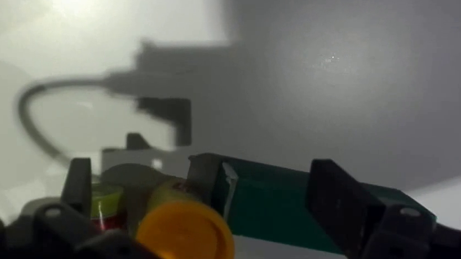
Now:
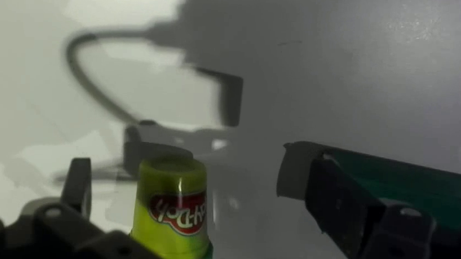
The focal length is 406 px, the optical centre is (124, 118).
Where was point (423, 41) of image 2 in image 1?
[296, 62]
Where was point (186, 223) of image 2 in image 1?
hidden
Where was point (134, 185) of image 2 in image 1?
hidden
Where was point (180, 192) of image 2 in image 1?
[101, 215]
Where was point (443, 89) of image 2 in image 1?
[320, 102]
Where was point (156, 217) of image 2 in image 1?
hidden
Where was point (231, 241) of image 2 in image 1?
out of view
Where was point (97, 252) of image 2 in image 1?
on the gripper
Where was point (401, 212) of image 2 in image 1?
on the gripper
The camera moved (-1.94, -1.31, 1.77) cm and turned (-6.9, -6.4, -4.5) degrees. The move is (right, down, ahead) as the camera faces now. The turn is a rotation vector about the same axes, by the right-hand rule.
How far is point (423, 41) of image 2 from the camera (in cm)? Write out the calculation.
Same point in image 1: (296, 62)
Lens distortion: small
Corrected for the turn = (296, 62) rotated by (6.9, 6.4, 4.5) degrees = (364, 23)
Parallax in x = 364 - 423 = -59 px
Pixels from centre = 364 - 124 = 240 px
Depth = (focal length * move right - pixels from centre * move ahead) / parallax = (406 * (-1.94) - 240 * 1.77) / (-59) = (-787.64 - 424.8) / (-59) = -1212.44 / (-59) = 20.5 cm
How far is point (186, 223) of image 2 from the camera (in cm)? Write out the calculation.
Same point in image 1: hidden, so can't triangulate
Depth by eye ≈ 21.3 cm
